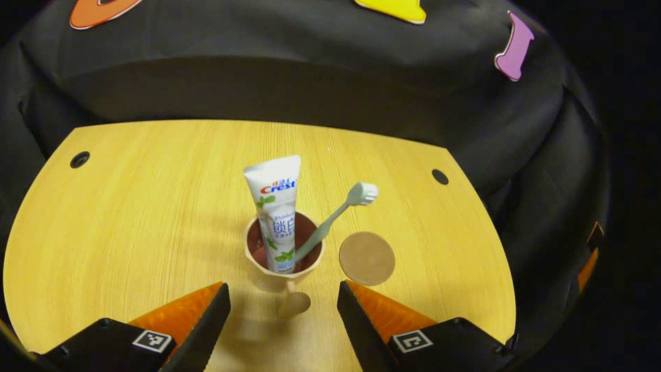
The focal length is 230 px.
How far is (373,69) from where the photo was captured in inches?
14.84

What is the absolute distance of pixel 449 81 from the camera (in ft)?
1.337

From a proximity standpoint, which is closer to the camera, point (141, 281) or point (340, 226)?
point (141, 281)

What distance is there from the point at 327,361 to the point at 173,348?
210mm

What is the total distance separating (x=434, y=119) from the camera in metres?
0.500

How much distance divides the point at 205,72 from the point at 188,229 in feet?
1.044

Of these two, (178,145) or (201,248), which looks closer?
(201,248)

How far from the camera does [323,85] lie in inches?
15.43

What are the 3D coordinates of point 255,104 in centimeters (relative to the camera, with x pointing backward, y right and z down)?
(-40.1, -14.3, -18.8)

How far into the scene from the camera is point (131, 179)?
0.250 metres

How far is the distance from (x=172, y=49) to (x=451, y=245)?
0.643 meters

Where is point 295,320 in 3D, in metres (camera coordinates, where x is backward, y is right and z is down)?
(-0.207, -0.032, 0.172)

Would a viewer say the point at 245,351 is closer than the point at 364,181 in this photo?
Yes

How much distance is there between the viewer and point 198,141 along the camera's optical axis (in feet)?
1.154

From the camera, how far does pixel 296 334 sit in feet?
0.641

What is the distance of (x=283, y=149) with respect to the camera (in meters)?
0.395

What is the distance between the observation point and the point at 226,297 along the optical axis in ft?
0.391

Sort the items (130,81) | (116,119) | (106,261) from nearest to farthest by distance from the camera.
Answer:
(106,261) → (130,81) → (116,119)

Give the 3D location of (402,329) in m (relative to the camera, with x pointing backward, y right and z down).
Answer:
(-0.084, 0.040, 0.078)

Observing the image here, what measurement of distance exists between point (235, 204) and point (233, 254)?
84 mm

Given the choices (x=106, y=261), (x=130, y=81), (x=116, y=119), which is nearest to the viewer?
(x=106, y=261)

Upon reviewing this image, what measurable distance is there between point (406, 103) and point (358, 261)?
0.396 metres

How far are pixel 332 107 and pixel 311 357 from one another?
0.481 meters
